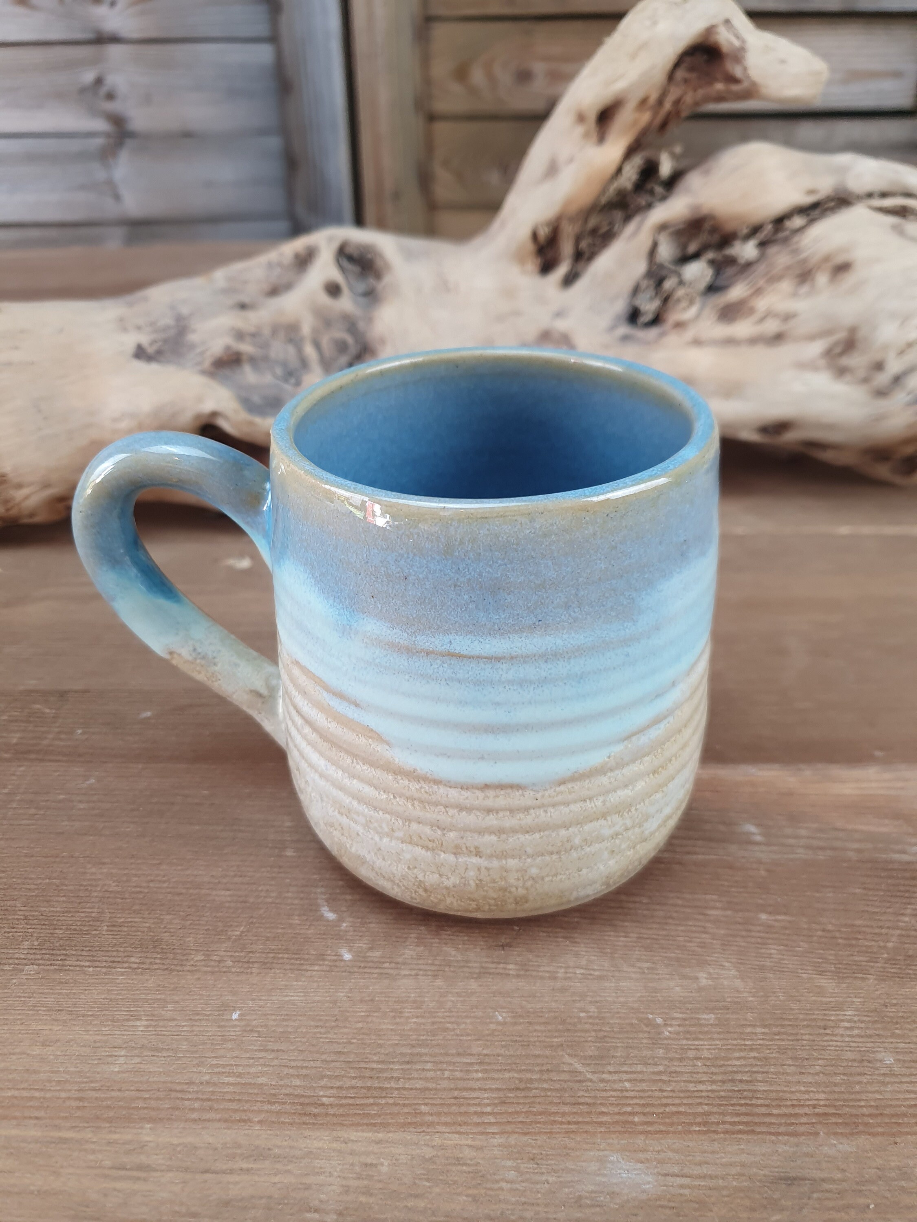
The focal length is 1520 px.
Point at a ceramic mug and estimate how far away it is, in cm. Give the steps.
Position in the image: (460, 612)
Endpoints: (132, 436), (690, 774)
Span in pixels = √((690 - 132)² + (774 - 436)²) = 652 px
True span ≈ 12.0 cm
Distance from the camera = focal length × true span / span in pixels = 1520 × 12.0 / 652 = 28.0 cm
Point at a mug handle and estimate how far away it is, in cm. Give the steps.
Position in the image: (144, 574)
Endpoints: (130, 438), (281, 743)
Span in pixels = √((281 - 130)² + (743 - 438)²) = 340 px
True span ≈ 6.8 cm
Distance from the camera = focal length × true span / span in pixels = 1520 × 6.8 / 340 = 30.4 cm
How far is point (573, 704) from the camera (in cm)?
26.7
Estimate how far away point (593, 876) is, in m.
0.289
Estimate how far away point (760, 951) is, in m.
0.300
